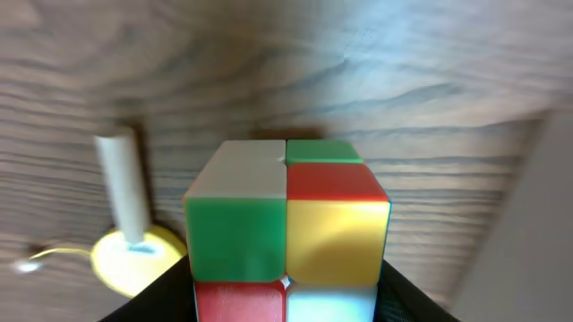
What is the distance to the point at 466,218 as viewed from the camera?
0.154 metres

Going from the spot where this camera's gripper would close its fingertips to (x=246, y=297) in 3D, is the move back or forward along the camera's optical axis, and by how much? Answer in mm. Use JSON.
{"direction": "back", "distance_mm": 21}

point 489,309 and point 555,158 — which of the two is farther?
point 489,309

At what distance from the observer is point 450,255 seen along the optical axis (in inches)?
6.41

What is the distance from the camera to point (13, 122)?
139 mm

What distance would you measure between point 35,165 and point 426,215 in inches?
8.04

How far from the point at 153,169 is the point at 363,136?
0.106m

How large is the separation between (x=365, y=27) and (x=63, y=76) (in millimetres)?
136

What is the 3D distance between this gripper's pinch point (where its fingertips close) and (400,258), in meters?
0.097

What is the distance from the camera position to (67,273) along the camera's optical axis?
0.173m

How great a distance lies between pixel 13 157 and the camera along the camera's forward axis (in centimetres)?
14.5

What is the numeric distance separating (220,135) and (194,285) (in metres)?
0.078

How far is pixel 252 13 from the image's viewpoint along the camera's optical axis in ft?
0.393

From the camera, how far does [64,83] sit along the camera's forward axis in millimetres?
131

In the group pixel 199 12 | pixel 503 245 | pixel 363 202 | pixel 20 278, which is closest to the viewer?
pixel 363 202

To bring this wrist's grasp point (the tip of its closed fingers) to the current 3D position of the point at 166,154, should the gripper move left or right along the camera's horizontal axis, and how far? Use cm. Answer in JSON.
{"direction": "left", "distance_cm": 5.9}

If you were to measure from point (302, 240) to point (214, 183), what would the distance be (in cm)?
2.6

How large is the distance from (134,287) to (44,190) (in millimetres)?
71

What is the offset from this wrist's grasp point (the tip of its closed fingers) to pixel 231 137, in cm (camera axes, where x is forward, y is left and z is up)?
(4.4, 2.6, 4.6)

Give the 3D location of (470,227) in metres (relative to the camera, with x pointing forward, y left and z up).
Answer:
(0.156, -0.099, -0.035)

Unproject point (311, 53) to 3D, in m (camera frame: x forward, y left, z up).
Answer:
(0.125, -0.010, 0.047)

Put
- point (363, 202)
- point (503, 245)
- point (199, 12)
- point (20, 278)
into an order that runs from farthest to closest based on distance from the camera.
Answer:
point (20, 278) > point (503, 245) > point (199, 12) > point (363, 202)

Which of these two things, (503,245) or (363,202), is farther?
(503,245)

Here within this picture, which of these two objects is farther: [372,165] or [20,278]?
[20,278]

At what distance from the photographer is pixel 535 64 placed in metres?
0.125

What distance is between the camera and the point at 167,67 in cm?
12.8

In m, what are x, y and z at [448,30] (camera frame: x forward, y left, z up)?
(0.121, -0.068, 0.055)
